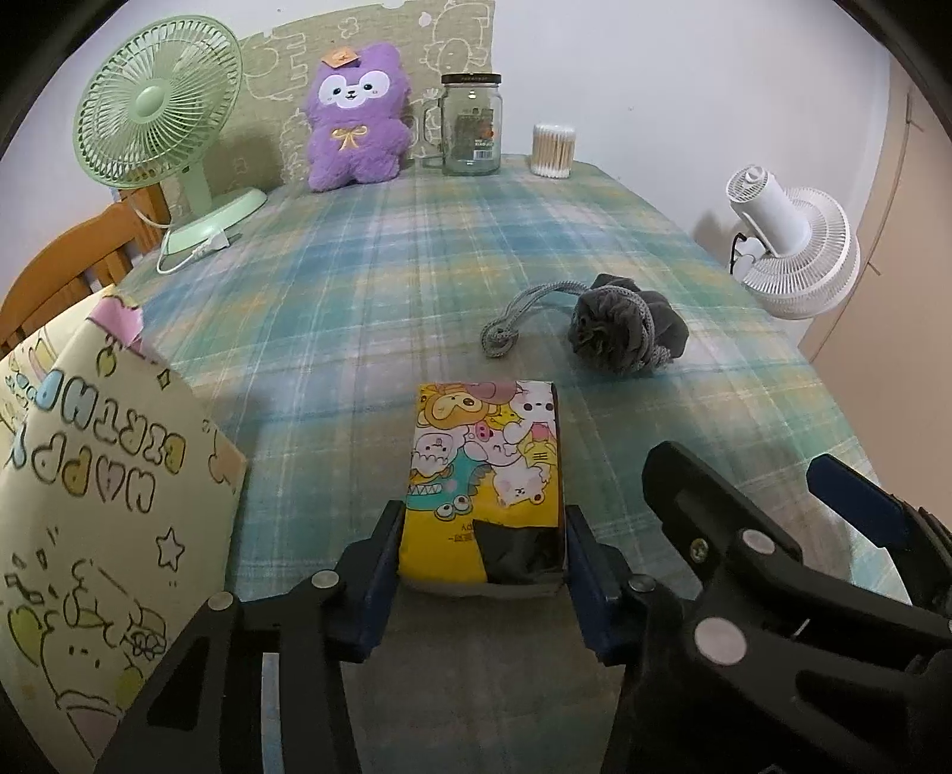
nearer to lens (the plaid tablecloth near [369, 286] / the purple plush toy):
the plaid tablecloth
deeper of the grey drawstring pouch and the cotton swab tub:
the cotton swab tub
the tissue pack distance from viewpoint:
4.4 in
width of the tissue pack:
1.8 in
